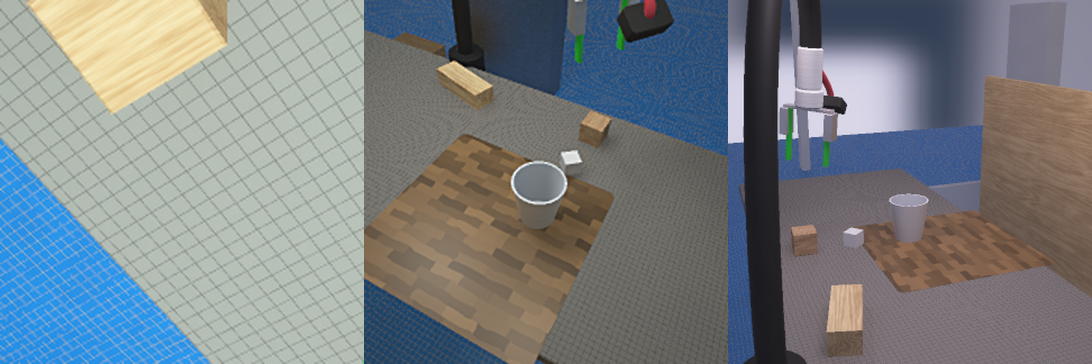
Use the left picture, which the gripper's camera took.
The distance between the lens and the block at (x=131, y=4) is 24.2 cm.
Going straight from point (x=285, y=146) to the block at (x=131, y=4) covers 10.6 cm.
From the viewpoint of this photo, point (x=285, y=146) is 31.9 cm away.
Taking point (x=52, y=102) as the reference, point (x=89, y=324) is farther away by 96.2 cm.
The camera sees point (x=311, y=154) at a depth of 32.1 cm.
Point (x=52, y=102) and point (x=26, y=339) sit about 105.7 cm from each other.
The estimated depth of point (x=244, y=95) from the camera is 30.8 cm.
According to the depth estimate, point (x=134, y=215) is 34.1 cm from the camera.
